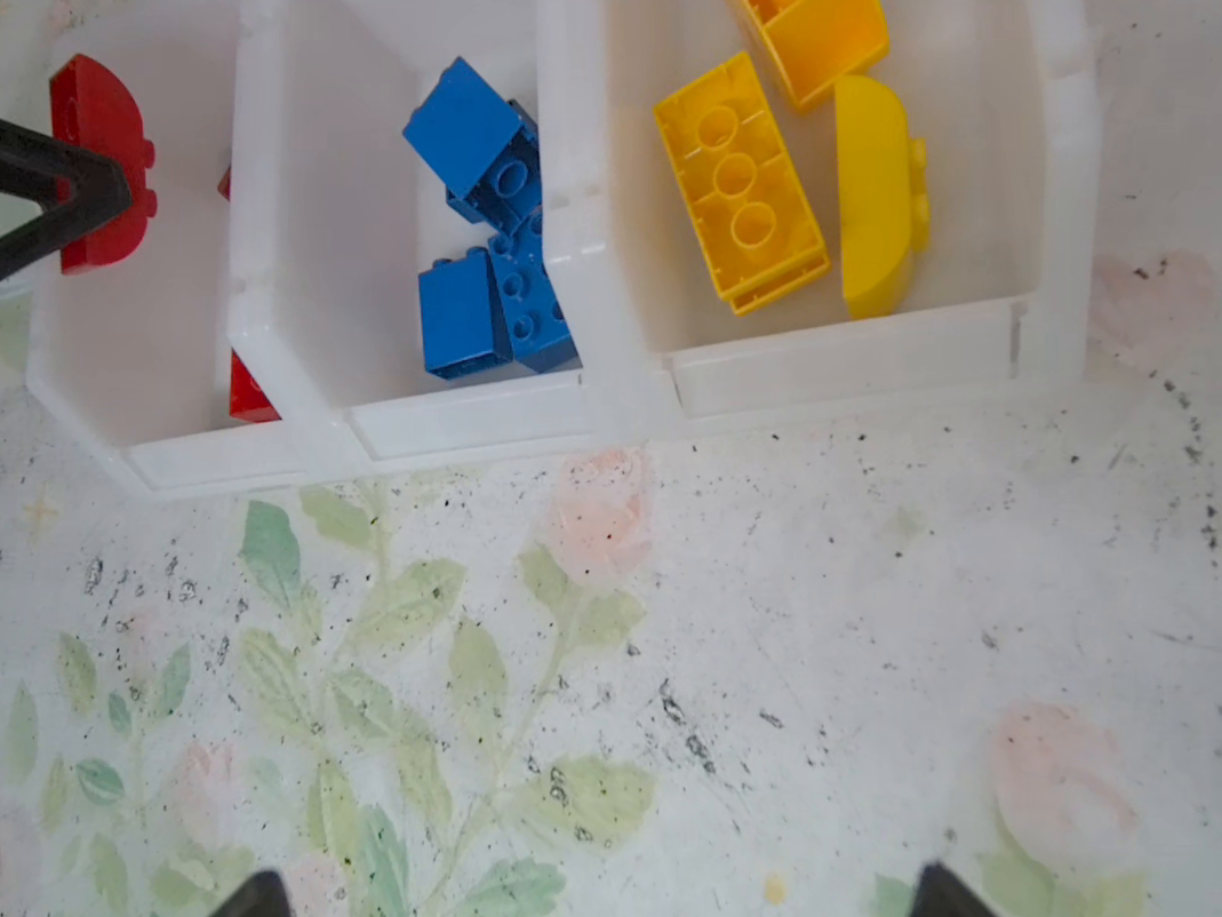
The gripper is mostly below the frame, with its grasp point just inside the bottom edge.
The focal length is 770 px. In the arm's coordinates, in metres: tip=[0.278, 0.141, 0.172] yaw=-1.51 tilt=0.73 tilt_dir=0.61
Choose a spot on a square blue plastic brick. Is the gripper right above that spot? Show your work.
Square blue plastic brick: at (540, 335)
Spot straight below the gripper: (823, 709)
Offset right in the picture ≈ -0.090 m
Offset up in the picture ≈ 0.118 m
Picture right, in the arm's axes = (cos(yaw), sin(yaw)) = (cos(-1.51), sin(-1.51)) = (0.061, -0.998)
Picture up, in the arm's axes = (-sin(yaw), cos(yaw)) = (0.998, 0.061)
Move = offset right · picture right + offset up · picture up = -0.090 · (0.061, -0.998) + 0.118 · (0.998, 0.061) = (0.112, 0.097) m
Goal = tip + move = (0.278, 0.141) + (0.112, 0.097) = (0.390, 0.238) m
Distance to move = √(0.112² + 0.097²) = 0.148 m
Lined up (within 0.02 m)? 0.148 ≥ 0.02, so no
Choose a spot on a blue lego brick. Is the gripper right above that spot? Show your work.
Blue lego brick: at (471, 130)
Spot straight below the gripper: (823, 709)
Offset right in the picture ≈ -0.096 m
Offset up in the picture ≈ 0.172 m
Picture right, in the arm's axes = (cos(yaw), sin(yaw)) = (cos(-1.51), sin(-1.51)) = (0.061, -0.998)
Picture up, in the arm's axes = (-sin(yaw), cos(yaw)) = (0.998, 0.061)
Move = offset right · picture right + offset up · picture up = -0.096 · (0.061, -0.998) + 0.172 · (0.998, 0.061) = (0.166, 0.106) m
Goal = tip + move = (0.278, 0.141) + (0.166, 0.106) = (0.444, 0.247) m
Distance to move = √(0.166² + 0.106²) = 0.197 m
Lined up (within 0.02 m)? 0.197 ≥ 0.02, so no
